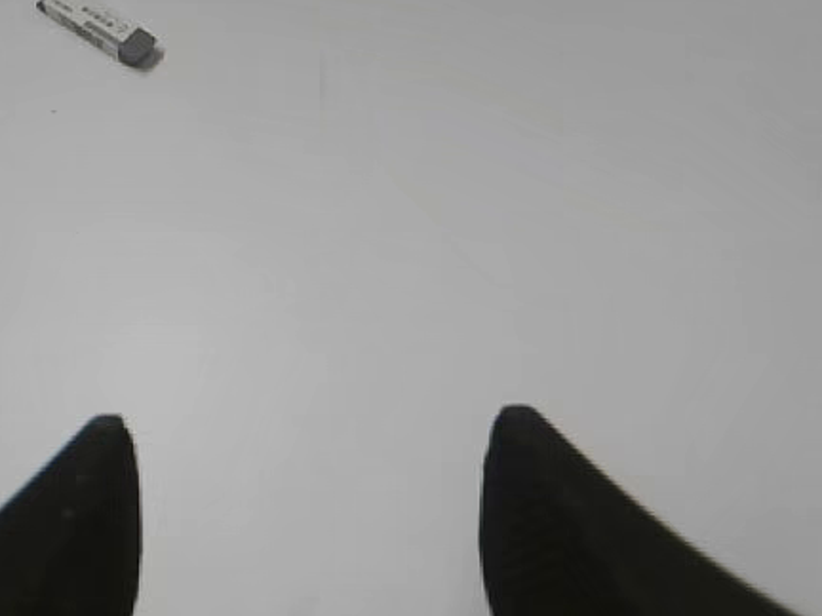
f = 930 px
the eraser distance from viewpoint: 419 mm
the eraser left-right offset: left by 104 mm
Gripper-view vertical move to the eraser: up
